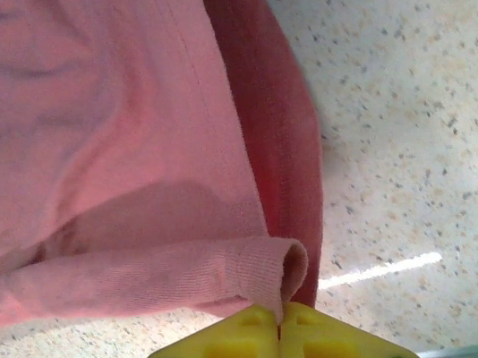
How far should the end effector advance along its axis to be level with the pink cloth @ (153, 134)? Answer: I'd say 11.8 centimeters.
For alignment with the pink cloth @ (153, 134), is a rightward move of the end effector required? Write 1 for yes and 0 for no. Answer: 0
